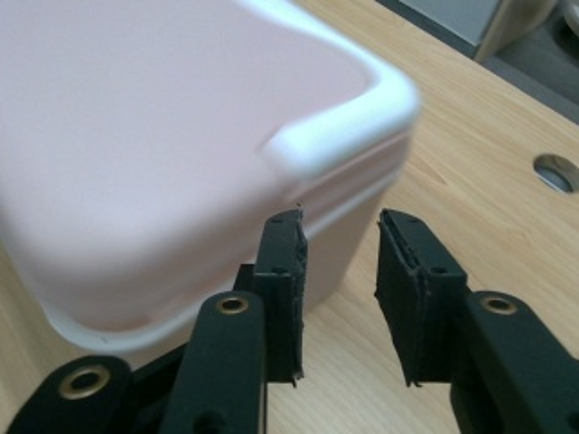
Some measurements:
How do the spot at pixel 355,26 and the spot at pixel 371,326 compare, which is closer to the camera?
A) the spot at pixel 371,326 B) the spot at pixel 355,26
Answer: A)
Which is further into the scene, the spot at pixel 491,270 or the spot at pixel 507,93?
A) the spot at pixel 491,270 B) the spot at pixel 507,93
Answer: B)
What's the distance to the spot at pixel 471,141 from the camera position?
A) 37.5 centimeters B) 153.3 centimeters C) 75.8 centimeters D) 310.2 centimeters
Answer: A)
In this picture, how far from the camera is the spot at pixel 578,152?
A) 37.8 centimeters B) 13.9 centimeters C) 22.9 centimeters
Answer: A)
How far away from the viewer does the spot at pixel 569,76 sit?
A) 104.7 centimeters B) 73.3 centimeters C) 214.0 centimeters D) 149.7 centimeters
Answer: D)
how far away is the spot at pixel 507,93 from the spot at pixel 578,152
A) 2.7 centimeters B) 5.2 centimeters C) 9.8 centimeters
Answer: C)
